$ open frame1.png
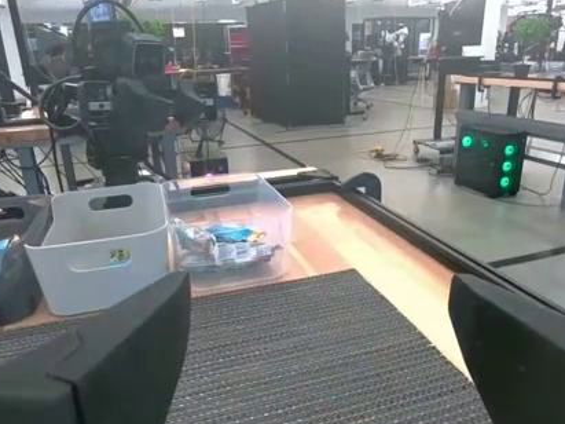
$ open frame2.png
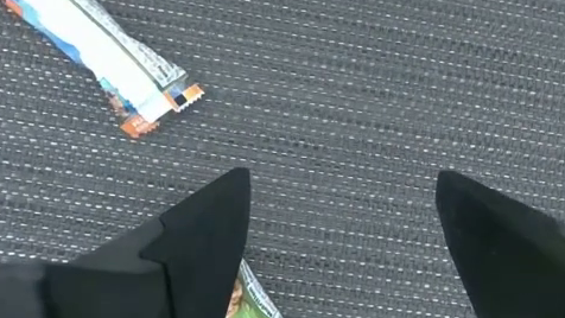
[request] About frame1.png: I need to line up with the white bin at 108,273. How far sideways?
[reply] 0.189 m left
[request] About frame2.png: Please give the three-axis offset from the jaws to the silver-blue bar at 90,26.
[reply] 0.114 m left, 0.037 m up, 0.088 m forward
